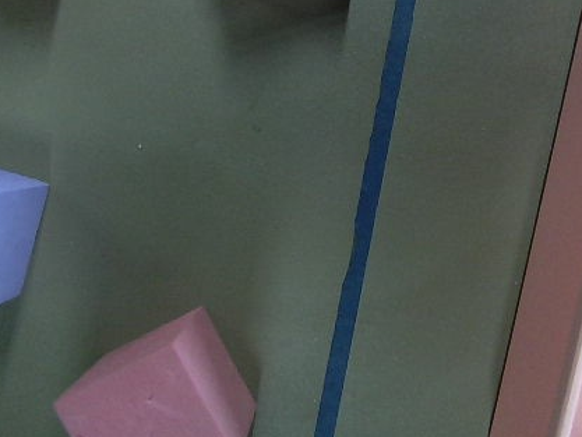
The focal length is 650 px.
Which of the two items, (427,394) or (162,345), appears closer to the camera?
(162,345)

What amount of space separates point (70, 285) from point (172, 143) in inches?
3.58

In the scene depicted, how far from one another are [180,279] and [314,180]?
0.086m

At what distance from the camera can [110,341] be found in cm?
34.5

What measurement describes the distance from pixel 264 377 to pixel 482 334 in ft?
0.372

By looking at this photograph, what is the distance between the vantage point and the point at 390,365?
33.4cm

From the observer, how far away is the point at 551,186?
301 millimetres

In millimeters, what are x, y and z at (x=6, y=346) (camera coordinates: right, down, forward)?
(-148, 66, 350)

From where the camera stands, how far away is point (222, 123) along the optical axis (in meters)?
0.327

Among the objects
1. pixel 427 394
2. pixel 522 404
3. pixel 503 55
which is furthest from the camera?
pixel 427 394

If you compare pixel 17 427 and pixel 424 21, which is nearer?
pixel 424 21

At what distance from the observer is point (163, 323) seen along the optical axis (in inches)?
13.43

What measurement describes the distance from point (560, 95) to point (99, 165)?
0.771 feet

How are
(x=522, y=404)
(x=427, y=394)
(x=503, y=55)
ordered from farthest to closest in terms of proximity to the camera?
1. (x=427, y=394)
2. (x=503, y=55)
3. (x=522, y=404)

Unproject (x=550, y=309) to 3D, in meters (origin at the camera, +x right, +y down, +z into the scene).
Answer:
(0.108, 0.038, 0.267)

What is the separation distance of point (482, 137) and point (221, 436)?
0.608 feet

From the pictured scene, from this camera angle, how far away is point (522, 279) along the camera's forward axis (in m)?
0.323

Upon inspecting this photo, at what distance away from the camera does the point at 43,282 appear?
344mm

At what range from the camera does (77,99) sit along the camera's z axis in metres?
0.332

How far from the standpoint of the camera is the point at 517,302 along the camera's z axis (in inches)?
12.77

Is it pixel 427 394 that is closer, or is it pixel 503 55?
pixel 503 55

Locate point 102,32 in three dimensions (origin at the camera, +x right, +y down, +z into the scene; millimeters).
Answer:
(-95, -94, 327)

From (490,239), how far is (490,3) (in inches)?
4.64
